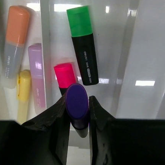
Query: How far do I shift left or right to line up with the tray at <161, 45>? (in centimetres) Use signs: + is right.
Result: 10.8
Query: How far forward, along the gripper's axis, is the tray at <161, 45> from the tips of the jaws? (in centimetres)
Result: 8.2
